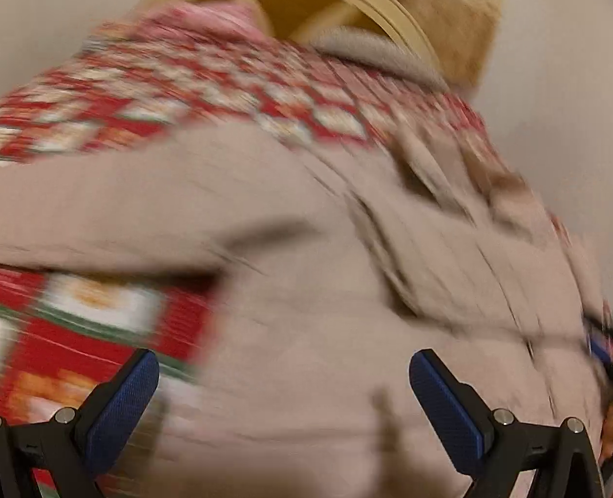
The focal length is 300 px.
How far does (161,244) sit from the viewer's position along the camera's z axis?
173mm

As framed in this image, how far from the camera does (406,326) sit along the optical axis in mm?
171

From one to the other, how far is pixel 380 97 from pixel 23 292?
84.6 centimetres

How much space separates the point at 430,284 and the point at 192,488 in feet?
0.637

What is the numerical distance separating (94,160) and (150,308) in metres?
0.170

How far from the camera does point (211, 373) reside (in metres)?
0.129

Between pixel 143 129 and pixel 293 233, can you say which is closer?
pixel 293 233

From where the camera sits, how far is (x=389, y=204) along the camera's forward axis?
0.274m

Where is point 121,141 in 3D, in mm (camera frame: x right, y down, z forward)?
(-210, -128, 285)

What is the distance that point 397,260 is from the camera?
0.710 ft

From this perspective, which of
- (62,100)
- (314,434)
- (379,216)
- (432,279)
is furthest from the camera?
(62,100)

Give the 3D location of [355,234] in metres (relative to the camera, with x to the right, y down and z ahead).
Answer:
(0.037, -0.011, 0.227)

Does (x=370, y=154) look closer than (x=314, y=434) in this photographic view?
No

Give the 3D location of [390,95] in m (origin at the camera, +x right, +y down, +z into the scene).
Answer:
(0.260, -0.465, 0.814)

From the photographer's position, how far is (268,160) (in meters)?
0.240

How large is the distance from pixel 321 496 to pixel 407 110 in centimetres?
83.5

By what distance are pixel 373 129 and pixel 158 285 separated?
45.5 cm

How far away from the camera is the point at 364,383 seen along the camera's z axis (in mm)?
137

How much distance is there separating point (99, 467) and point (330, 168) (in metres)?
0.279

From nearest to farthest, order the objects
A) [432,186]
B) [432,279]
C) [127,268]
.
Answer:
[127,268], [432,279], [432,186]

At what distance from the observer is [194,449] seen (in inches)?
3.91

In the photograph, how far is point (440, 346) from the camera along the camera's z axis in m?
0.164

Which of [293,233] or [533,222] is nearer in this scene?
[293,233]
